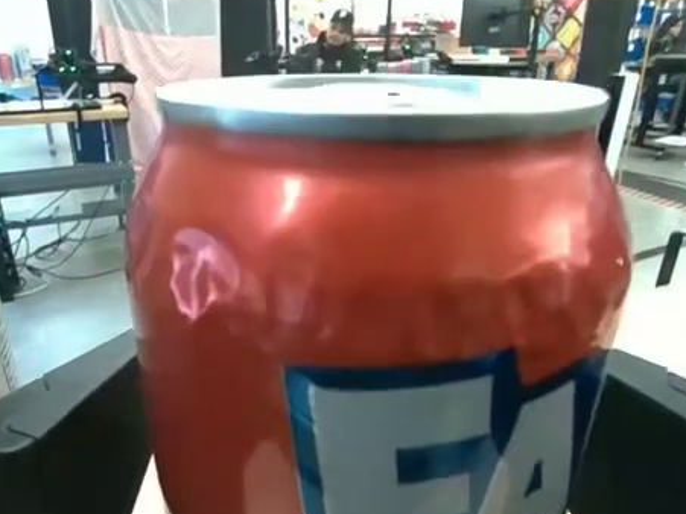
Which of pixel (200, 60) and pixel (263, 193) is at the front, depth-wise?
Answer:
I'd say pixel (263, 193).
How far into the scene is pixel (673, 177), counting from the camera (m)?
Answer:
Somewhere near 4.53 metres.
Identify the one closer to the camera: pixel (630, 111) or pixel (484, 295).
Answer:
I'd say pixel (484, 295).
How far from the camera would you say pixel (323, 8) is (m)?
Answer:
5.11 metres.
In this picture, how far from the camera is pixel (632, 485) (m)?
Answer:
Close to 0.08 metres.
